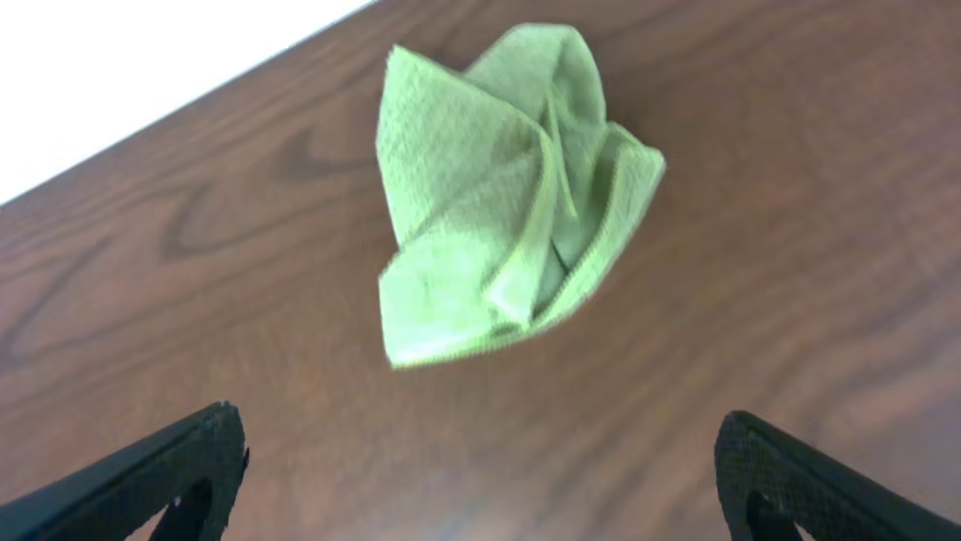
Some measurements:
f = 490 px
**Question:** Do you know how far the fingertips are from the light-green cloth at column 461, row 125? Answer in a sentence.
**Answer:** The straight-line distance between the gripper tips and the light-green cloth at column 461, row 125 is 8 inches.

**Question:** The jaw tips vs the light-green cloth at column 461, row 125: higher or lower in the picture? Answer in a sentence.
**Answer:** In the picture, the jaw tips appear lower than the light-green cloth at column 461, row 125.

